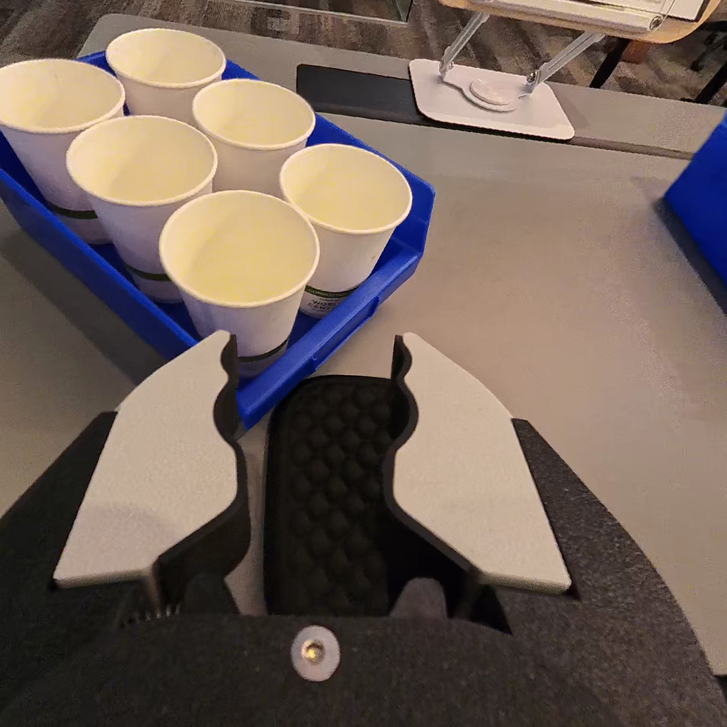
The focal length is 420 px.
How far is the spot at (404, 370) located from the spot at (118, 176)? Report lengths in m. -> 0.283 metres.
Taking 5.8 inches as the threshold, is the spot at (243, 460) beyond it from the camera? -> No.
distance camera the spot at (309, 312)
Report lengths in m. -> 0.345 metres.
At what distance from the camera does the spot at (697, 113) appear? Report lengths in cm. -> 73.6 centimetres.
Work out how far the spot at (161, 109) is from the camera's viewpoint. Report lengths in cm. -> 30.7 centimetres.
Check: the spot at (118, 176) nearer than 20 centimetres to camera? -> No.
